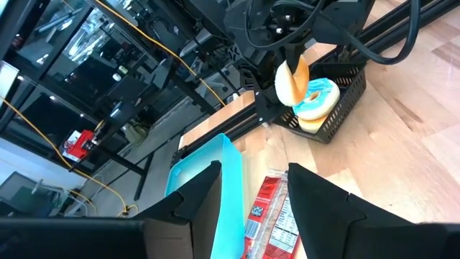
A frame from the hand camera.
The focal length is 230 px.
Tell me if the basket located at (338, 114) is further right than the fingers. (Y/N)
Y
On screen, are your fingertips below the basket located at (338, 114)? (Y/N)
Y
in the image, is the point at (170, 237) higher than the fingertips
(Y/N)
N
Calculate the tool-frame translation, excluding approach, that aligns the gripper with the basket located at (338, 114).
right by 162 millimeters, down by 48 millimeters
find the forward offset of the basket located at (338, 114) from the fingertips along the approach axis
about 270 millimeters
